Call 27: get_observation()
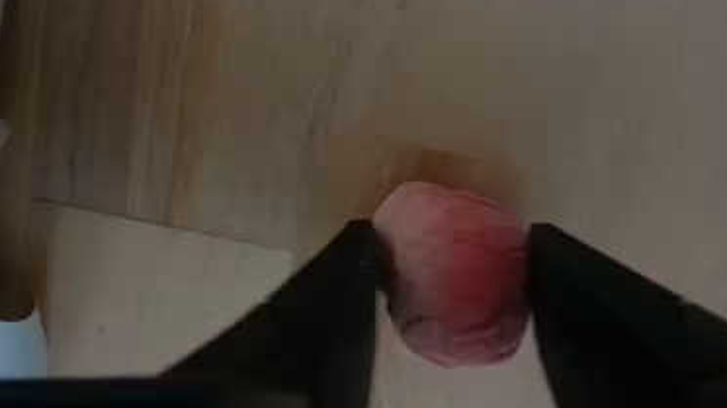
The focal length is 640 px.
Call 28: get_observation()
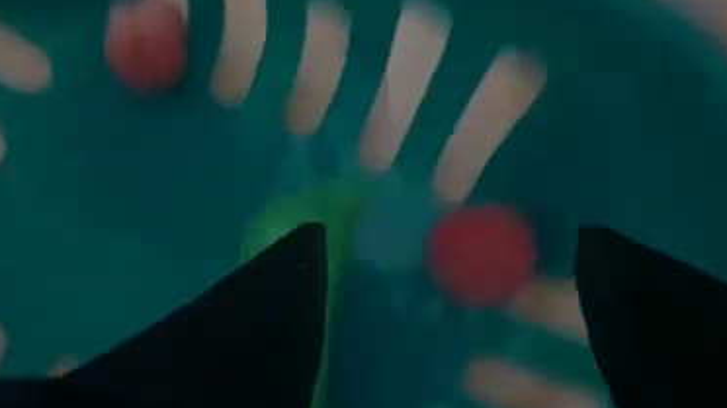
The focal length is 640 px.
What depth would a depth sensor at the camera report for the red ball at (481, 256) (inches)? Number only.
7.7
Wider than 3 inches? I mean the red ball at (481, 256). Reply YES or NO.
NO
